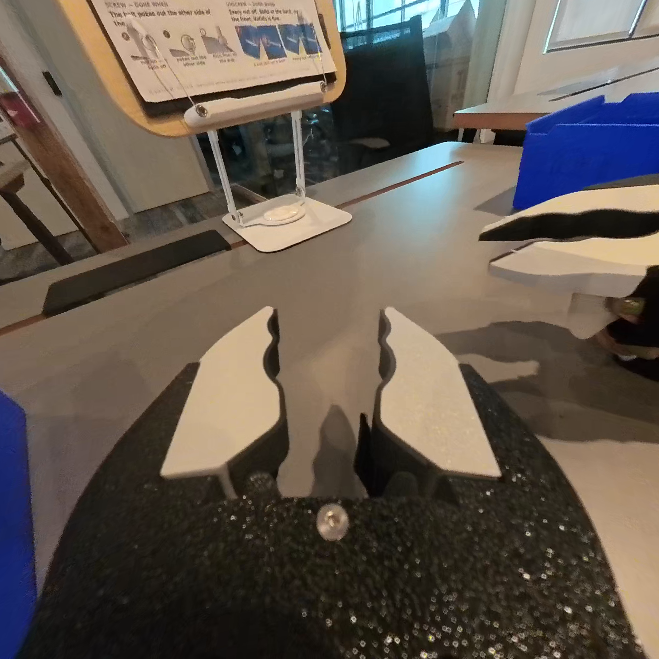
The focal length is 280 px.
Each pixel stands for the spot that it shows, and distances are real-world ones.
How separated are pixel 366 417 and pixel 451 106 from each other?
4458mm

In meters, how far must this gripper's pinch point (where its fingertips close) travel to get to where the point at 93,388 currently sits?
0.242

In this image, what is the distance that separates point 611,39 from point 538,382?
4381mm

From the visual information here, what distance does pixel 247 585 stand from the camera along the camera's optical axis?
4.2 cm

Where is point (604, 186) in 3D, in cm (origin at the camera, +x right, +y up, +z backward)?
(15.5, 8.1, -15.6)

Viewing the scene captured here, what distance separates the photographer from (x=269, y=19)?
35.9 centimetres

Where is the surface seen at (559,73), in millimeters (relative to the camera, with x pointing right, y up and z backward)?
(2402, 2675, -2886)

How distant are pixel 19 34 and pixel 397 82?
124.55 inches

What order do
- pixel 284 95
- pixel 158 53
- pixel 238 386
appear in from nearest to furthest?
pixel 238 386 < pixel 158 53 < pixel 284 95

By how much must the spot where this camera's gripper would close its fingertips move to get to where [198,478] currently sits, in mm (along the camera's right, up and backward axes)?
(-29, -41, 84)

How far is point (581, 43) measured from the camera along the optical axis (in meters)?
2.720

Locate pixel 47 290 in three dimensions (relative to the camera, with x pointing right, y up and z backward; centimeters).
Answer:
(-41.2, 5.7, -40.5)

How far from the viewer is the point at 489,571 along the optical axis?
0.145 ft

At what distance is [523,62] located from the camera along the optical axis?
3069 mm

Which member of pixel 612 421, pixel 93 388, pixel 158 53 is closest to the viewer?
pixel 612 421

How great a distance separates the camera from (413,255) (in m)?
0.346

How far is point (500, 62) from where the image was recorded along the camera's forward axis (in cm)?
305.5

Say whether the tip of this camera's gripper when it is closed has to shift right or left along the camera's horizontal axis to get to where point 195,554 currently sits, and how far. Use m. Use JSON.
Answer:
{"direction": "left", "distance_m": 0.022}

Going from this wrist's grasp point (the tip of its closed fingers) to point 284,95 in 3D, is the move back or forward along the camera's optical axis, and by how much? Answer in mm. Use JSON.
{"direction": "forward", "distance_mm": 229}

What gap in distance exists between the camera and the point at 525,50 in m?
3.021

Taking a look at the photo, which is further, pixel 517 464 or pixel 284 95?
pixel 284 95

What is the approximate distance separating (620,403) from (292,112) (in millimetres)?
537

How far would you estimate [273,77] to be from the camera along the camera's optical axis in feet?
1.222

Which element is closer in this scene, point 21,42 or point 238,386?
point 238,386

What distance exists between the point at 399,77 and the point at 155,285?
130.4cm

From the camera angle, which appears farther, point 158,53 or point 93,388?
point 158,53

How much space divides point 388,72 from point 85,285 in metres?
1.306
